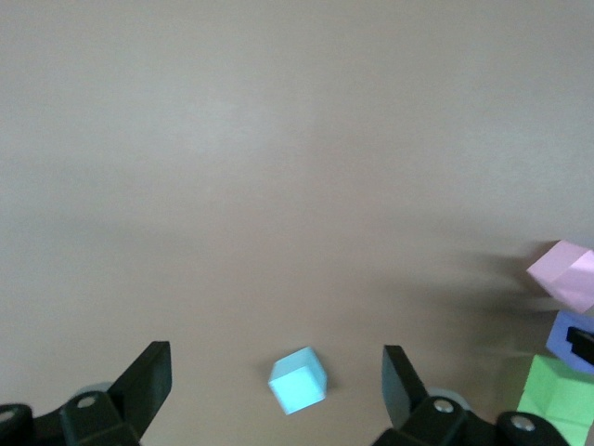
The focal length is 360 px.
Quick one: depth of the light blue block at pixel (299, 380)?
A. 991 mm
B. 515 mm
B
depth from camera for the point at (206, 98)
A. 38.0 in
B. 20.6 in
B
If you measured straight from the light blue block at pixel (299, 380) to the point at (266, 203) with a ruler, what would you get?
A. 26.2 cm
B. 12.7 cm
A
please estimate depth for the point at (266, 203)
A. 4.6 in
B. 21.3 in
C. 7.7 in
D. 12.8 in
B
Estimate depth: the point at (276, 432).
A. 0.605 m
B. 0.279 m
A
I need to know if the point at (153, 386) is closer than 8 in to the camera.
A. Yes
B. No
A
